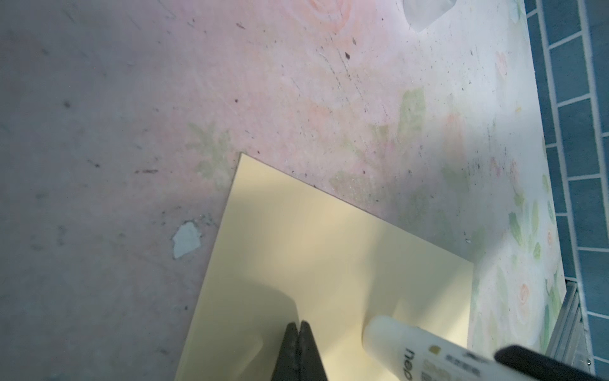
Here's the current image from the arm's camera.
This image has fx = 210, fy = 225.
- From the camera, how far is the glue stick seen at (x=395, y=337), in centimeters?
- approximately 10.3 cm
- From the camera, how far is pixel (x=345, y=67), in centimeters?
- approximately 12.6 cm
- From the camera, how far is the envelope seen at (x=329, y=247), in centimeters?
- approximately 11.2 cm
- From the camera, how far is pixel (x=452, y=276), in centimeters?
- approximately 17.7 cm
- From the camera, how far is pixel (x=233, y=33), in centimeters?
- approximately 9.3 cm
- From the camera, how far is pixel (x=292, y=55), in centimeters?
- approximately 10.7 cm
